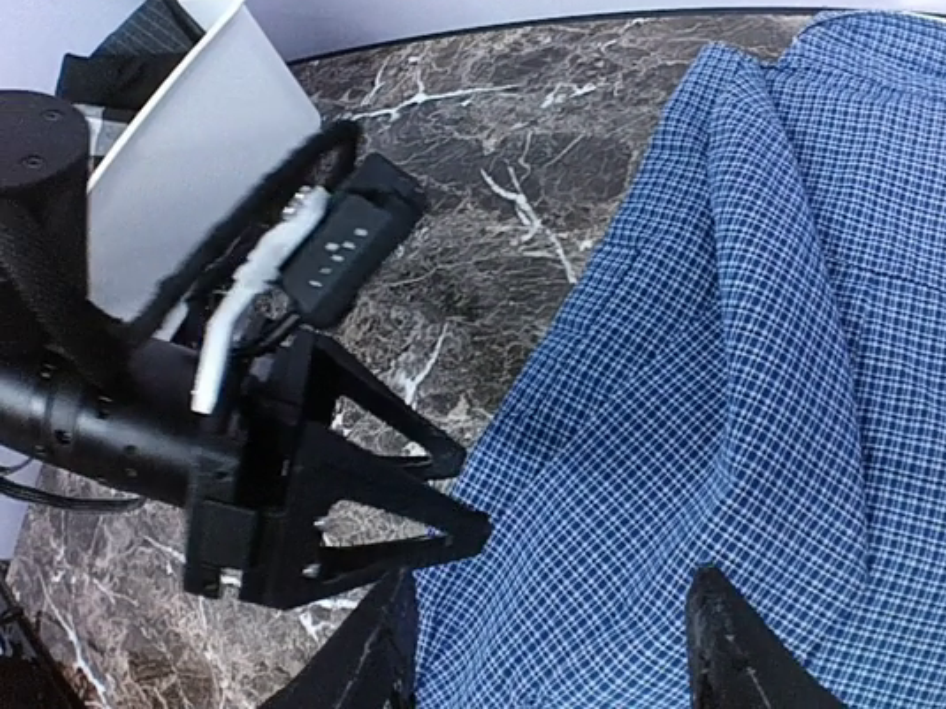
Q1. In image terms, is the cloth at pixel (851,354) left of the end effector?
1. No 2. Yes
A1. 1. No

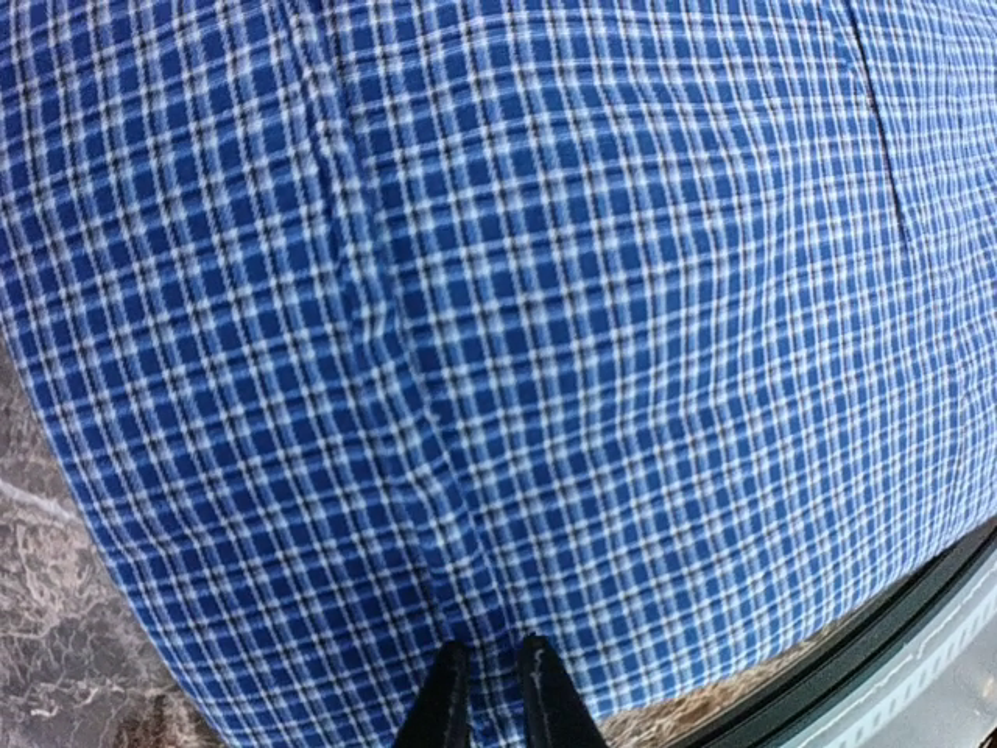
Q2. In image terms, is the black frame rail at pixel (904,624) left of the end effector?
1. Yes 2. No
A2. 2. No

